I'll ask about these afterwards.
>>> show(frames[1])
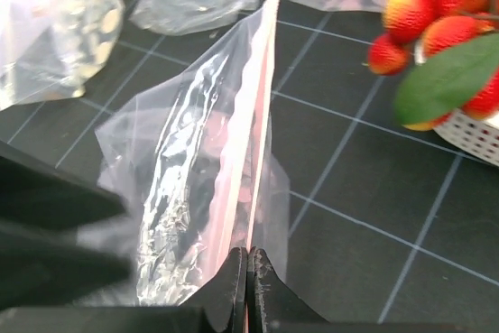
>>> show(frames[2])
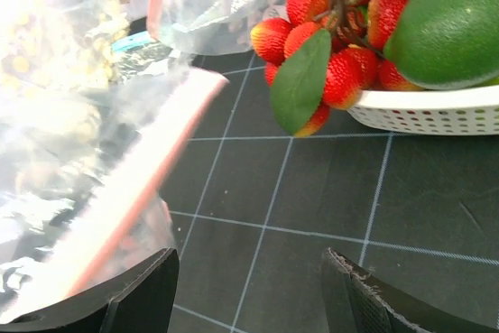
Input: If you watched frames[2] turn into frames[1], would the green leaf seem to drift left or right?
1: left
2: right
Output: 2: right
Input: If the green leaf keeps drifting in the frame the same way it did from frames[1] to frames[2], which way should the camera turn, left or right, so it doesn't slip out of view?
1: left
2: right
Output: 1: left
